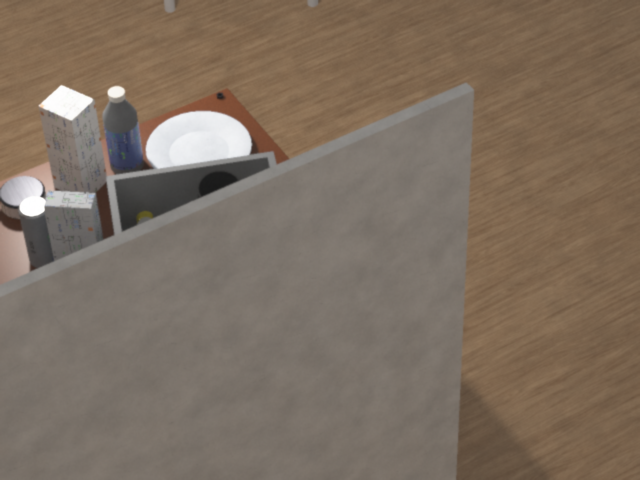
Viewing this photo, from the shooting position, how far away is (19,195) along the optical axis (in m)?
3.180

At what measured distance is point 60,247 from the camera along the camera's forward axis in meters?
3.042

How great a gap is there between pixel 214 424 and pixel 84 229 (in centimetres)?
48.8

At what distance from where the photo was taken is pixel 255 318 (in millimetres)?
2596

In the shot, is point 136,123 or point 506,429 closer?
point 136,123

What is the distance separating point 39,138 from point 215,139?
3.646 feet

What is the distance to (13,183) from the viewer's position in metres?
3.202

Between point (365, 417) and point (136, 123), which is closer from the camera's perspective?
point (365, 417)

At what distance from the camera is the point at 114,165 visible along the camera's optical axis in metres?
3.248

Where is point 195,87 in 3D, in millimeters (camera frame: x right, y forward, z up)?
(-315, 4425, 386)

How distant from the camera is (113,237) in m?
2.348

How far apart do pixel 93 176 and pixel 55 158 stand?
0.077 metres

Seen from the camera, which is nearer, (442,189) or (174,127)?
(442,189)

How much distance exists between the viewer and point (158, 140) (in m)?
3.304

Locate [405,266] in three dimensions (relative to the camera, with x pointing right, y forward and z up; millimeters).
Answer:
(133, 2716, -41)

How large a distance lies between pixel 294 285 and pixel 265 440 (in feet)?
1.101

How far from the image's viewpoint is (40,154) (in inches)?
168.04
